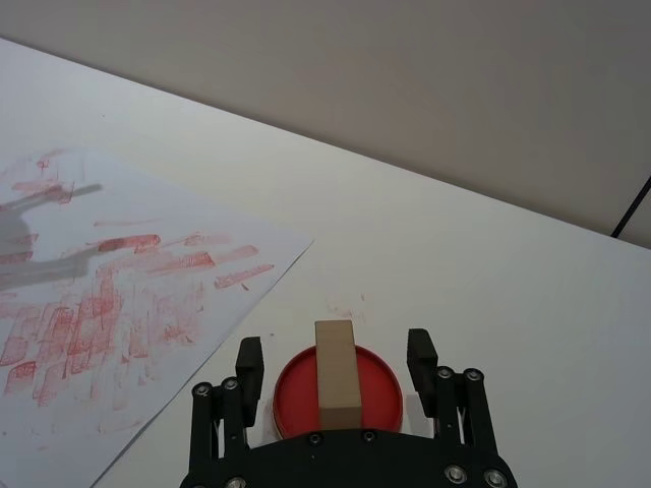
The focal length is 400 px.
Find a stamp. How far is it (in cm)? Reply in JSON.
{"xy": [336, 372], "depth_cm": 15.3}
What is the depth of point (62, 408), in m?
0.19
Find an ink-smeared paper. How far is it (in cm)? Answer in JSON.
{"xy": [102, 305], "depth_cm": 24.2}
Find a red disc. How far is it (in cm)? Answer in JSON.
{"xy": [295, 391], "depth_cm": 19.7}
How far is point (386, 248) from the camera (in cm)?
29.1
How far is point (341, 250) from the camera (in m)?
0.29
